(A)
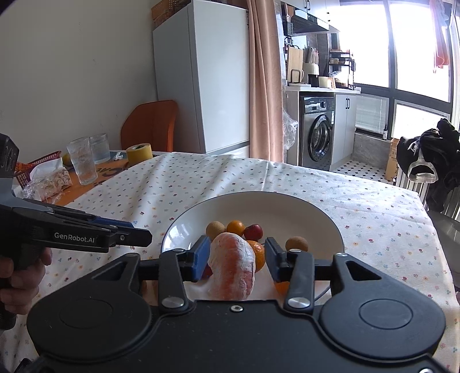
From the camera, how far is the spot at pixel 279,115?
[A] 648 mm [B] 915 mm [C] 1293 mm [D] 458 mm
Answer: C
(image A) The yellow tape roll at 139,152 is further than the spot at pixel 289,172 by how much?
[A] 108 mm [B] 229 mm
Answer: A
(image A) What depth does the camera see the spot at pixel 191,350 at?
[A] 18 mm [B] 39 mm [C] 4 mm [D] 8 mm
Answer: B
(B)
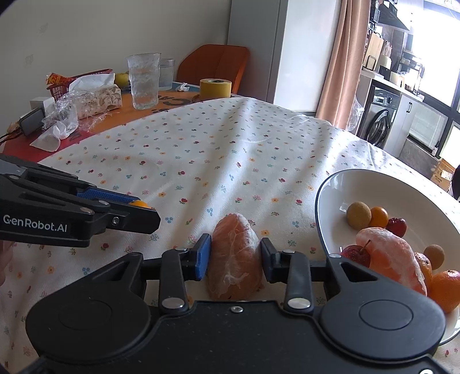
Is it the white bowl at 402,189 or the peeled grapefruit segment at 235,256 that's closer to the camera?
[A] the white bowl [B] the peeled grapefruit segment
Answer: B
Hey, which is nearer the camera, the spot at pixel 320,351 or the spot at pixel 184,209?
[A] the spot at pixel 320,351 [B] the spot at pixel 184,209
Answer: A
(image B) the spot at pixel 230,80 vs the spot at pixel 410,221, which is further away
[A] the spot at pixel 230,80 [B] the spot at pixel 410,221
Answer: A
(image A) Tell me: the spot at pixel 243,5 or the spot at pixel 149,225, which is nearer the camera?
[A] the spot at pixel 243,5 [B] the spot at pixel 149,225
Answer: B
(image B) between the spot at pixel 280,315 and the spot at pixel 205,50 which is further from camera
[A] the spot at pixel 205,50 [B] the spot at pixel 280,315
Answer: A
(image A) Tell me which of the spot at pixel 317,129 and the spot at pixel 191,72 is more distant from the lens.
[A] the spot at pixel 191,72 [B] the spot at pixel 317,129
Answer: B
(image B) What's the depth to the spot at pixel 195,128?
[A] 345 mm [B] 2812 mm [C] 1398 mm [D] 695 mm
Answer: A
